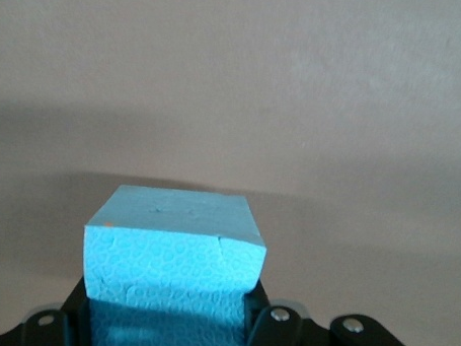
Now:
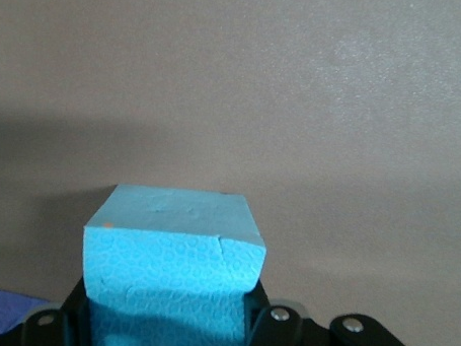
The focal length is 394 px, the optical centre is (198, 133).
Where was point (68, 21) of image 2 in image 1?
[46, 166]
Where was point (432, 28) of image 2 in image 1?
[324, 162]
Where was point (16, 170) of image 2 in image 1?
[13, 276]
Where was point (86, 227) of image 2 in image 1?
moved
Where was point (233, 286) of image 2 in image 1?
moved
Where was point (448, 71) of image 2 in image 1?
[338, 193]
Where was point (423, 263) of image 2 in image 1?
hidden
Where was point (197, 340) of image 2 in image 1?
moved
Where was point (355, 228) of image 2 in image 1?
hidden
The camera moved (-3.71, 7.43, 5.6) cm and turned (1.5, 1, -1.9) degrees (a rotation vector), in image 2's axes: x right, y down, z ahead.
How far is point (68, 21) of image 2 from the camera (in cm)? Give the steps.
In image 1: (46, 166)
Lens distortion: small
With the camera's turn undone = (46, 166) rotated by (-1.5, -1, 1.9) degrees = (36, 171)
Disparity in y = 171 − 21 = 150 px
Pixels from centre = 171 − 133 = 38 px
Depth = (focal length × move down − pixels from centre × move ahead) ÷ disparity = (394 × 7.43 − 38 × 5.6) ÷ 150 = (2927.42 − 212.8) ÷ 150 = 2714.62 ÷ 150 = 18.1 cm
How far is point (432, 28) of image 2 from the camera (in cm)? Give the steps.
In image 1: (324, 162)
Lens distortion: small
With the camera's turn undone = (324, 162) rotated by (-1.5, -1, 1.9) degrees = (316, 176)
Disparity in y = 176 − 28 = 148 px
Pixels from centre = 176 − 133 = 43 px
Depth = (focal length × move down − pixels from centre × move ahead) ÷ disparity = (394 × 7.43 − 43 × 5.6) ÷ 148 = (2927.42 − 240.8) ÷ 148 = 2686.62 ÷ 148 = 18.2 cm
